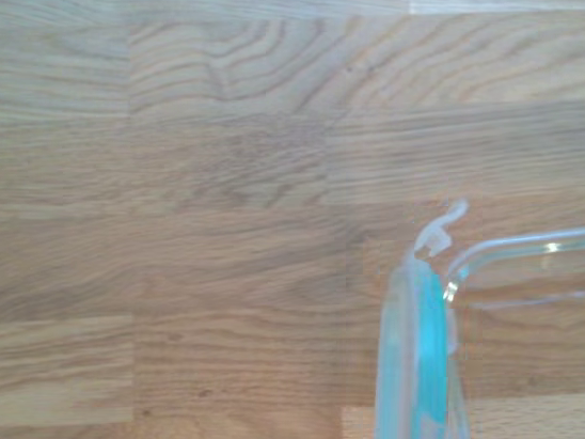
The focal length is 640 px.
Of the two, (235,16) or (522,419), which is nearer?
(522,419)

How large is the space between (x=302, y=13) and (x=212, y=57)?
0.176 feet

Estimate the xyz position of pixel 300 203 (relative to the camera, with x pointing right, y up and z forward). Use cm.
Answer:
(0.4, 0.8, 32.8)

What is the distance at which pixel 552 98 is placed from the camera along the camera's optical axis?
0.345 meters

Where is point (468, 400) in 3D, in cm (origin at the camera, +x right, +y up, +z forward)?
(8.7, -8.9, 31.7)

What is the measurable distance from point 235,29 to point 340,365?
0.182 meters

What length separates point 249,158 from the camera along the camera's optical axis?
330mm

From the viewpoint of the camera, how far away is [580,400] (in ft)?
1.052

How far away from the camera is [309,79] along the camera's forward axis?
0.338 metres

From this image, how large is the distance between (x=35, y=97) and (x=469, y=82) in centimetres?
22.5

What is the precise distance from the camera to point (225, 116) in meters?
0.332

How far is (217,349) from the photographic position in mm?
314

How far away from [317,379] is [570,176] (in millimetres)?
169

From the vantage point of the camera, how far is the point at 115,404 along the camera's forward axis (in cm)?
30.8

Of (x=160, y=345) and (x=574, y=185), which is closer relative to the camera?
(x=160, y=345)

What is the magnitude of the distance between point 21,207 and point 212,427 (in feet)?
0.471

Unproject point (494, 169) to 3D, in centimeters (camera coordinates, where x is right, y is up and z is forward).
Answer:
(10.6, 2.6, 33.7)

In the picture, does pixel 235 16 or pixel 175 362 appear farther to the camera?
pixel 235 16

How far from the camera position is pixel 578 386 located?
1.055 ft

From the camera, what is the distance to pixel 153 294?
1.039ft
